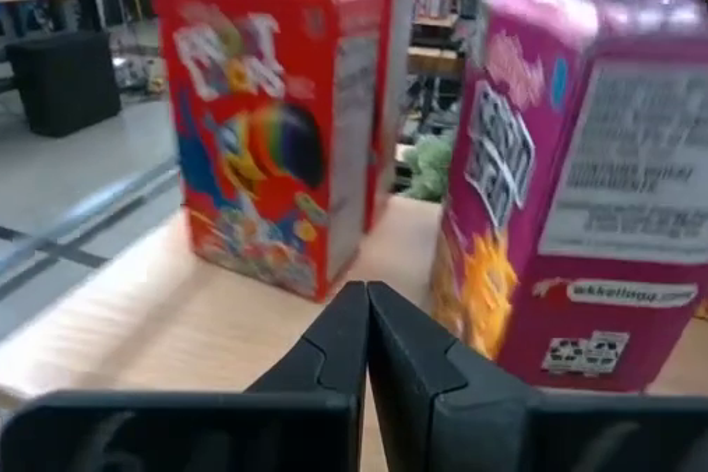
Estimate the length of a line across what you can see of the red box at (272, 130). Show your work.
Physical size ≈ 7.9 cm
Endpoints: (176, 123), (370, 138)
Apparent size = sqrt((370 - 176)^2 + (138 - 123)^2) = 195 px
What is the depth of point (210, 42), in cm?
16.0
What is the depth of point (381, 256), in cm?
23.0
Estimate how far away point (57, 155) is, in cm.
258.3
